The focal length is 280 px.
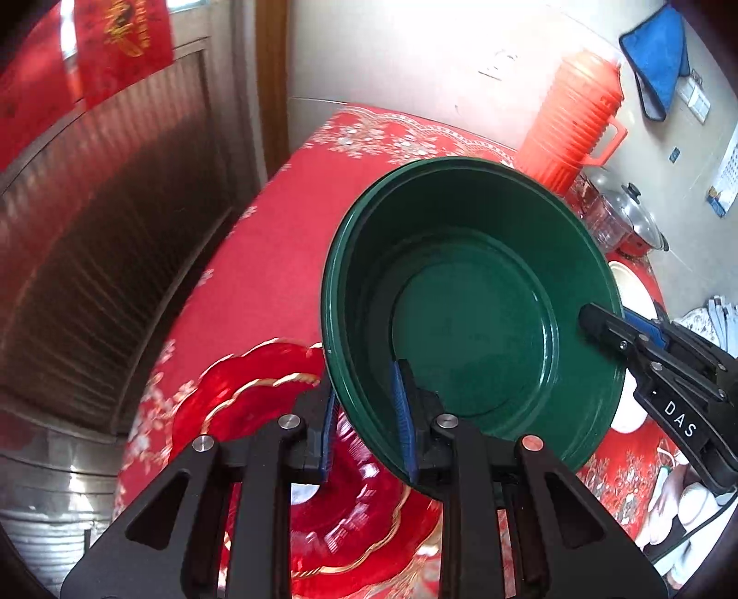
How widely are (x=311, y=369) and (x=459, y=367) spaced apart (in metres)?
0.112

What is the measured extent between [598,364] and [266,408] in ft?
0.790

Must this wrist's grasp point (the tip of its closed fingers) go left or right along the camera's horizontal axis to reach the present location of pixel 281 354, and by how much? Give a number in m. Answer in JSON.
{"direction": "left", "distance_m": 0.063}

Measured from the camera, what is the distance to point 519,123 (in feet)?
1.602

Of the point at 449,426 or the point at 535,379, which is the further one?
the point at 535,379

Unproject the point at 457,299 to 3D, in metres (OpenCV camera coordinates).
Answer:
(0.057, -0.002, 0.170)

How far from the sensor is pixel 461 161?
13.8 cm

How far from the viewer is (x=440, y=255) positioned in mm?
173

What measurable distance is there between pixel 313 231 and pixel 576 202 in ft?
1.852

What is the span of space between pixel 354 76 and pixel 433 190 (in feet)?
1.905

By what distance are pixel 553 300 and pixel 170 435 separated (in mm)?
333

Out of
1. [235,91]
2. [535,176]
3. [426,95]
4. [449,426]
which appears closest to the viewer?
[449,426]

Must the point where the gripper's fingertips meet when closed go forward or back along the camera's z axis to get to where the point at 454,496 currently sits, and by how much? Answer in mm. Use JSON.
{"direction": "back", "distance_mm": 78}

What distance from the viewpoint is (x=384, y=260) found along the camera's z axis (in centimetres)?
16.0

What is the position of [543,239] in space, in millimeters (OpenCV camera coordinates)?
(117, -41, 158)

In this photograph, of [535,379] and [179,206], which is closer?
[535,379]

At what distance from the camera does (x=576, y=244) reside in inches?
5.62

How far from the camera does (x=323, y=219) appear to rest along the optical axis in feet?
1.113

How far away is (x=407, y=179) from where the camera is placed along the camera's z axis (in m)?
0.130

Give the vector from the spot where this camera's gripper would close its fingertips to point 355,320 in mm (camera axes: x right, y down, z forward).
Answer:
(-5, -26, 8)

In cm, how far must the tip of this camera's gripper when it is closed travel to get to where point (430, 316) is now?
5.7

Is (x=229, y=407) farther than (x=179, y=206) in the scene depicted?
No

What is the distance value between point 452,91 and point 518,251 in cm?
53.4

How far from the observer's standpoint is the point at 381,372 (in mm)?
146

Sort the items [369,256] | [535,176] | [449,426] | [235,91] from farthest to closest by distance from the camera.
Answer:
[235,91], [535,176], [369,256], [449,426]

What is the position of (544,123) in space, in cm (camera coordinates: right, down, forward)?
(29.8, -29.7, 33.4)

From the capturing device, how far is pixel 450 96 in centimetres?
49.1
